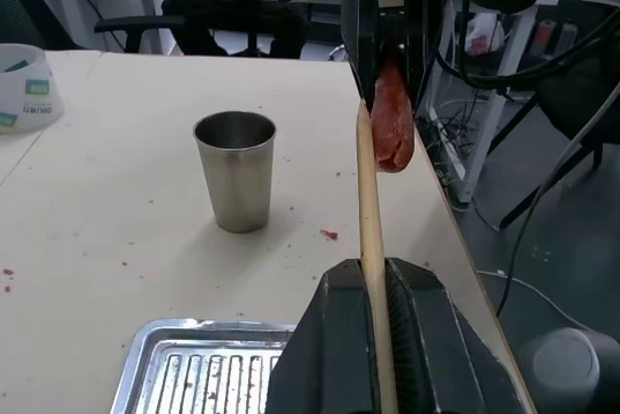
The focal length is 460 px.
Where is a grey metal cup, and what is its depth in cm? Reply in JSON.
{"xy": [237, 167], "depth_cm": 33.4}
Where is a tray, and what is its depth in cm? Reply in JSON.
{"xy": [167, 393], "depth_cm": 25.6}
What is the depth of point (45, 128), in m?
0.487
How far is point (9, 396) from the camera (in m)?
0.255
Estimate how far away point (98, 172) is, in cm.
43.2
